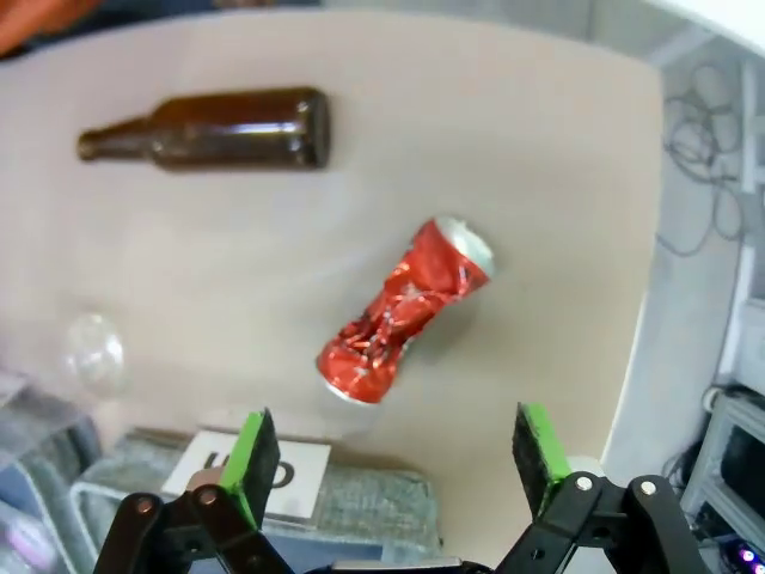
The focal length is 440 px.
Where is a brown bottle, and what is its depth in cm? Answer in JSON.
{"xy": [209, 129], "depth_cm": 24.3}
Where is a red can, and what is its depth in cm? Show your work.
Location: (403, 313)
Edges: (331, 390), (474, 232)
Size in pixels = √((474 - 331)² + (390 - 232)²) = 213 px
Physical size ≈ 12.6 cm
Depth = focal length × physical size / size in pixels = 440 × 12.6 / 213 = 26.0 cm
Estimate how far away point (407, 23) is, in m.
0.266
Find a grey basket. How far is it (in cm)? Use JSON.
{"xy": [359, 510], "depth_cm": 26.2}
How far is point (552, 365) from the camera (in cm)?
29.8
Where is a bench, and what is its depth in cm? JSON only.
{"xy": [179, 263], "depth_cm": 30.5}
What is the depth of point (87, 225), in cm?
30.6
